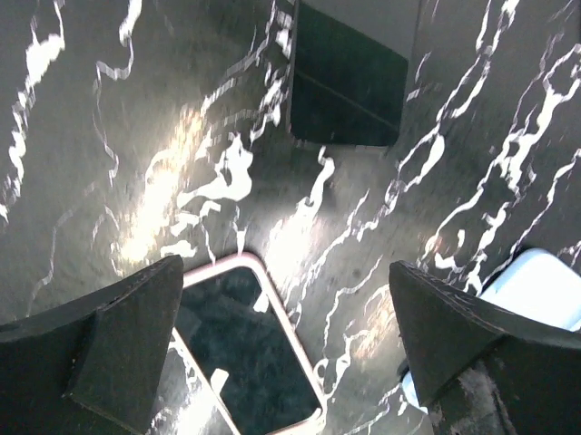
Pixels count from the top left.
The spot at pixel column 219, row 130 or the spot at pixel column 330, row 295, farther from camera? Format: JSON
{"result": "spot at pixel column 330, row 295"}
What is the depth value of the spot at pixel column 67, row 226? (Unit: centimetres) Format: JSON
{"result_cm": 22.8}
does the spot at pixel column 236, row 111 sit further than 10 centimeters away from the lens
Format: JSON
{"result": true}
